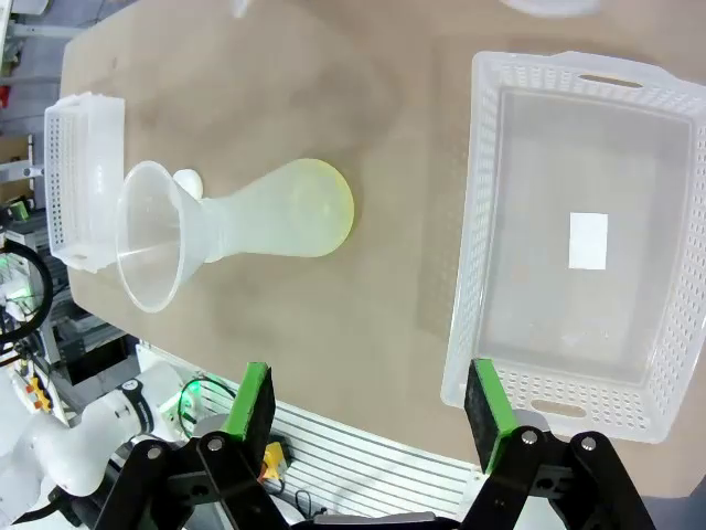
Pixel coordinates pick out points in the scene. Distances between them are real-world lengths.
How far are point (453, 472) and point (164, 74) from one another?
0.766m

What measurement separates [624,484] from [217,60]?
21.30 inches

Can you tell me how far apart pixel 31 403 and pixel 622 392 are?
7.240 ft

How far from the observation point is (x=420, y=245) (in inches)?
15.30

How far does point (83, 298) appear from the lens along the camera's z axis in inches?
29.02

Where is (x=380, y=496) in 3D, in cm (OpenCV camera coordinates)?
(4.5, 43.4, 67.8)

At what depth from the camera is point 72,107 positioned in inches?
21.04

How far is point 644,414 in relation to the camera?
28.2 centimetres

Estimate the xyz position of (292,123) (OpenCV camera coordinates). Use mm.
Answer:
(-70, -160, 416)

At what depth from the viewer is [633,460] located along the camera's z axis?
1.083 feet

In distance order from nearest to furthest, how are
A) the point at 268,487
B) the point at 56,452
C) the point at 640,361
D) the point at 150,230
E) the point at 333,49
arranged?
the point at 150,230 < the point at 640,361 < the point at 333,49 < the point at 56,452 < the point at 268,487

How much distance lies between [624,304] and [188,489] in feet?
1.219

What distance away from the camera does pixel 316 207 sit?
41.4 cm

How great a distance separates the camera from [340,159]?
1.321ft

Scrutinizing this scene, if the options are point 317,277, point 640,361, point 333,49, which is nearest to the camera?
point 640,361

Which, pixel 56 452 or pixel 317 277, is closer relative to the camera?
pixel 317 277

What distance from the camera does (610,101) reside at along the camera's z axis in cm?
27.9

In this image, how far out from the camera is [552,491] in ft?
0.288

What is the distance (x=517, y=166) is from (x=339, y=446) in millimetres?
580

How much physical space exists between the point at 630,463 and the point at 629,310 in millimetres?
186

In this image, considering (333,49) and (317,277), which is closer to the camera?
(333,49)

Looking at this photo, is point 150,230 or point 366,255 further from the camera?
point 366,255

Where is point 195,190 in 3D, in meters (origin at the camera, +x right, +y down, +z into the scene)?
(-0.211, -0.103, 0.489)
